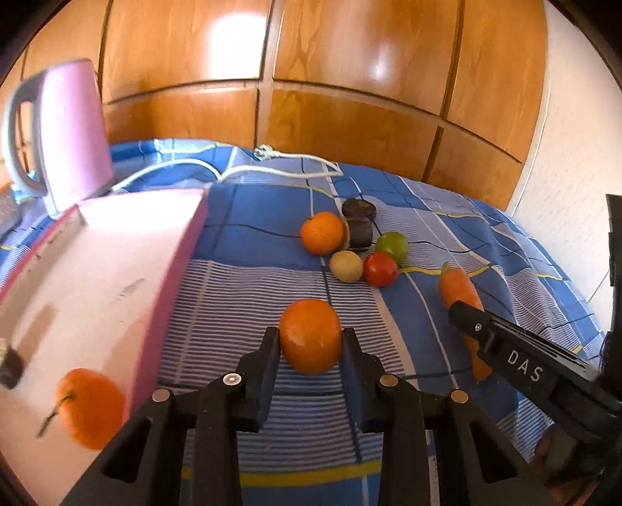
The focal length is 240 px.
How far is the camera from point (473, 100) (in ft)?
1.14

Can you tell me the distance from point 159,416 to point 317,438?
75mm

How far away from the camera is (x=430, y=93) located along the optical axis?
1.153ft

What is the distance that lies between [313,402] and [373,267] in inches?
4.47

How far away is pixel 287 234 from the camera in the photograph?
9.01 inches

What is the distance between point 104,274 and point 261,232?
0.15 metres

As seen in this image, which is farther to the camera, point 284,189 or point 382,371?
point 284,189

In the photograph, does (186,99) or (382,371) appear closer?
(382,371)

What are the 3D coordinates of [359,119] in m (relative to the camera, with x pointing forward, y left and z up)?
(0.395, -0.099, 0.297)

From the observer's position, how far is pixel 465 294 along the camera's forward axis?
0.15m

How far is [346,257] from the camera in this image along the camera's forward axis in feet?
0.61

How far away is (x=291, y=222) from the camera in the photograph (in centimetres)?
24.7

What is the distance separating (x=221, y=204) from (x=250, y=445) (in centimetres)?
23.2

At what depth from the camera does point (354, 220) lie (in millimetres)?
212

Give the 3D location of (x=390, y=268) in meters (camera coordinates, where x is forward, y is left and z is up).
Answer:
(0.186, -0.066, 0.002)

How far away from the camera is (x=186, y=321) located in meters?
0.14

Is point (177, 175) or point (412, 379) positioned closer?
point (412, 379)

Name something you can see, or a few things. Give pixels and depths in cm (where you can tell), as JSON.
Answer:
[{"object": "white power cable", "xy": [272, 171]}, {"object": "green fruit", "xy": [393, 246], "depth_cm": 20.4}, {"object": "pink kettle", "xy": [70, 132]}, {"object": "yellowish fruit", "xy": [346, 266], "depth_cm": 18.5}, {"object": "pink-rimmed white box", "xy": [171, 280], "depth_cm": 13.5}, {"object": "white wall", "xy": [575, 156]}]
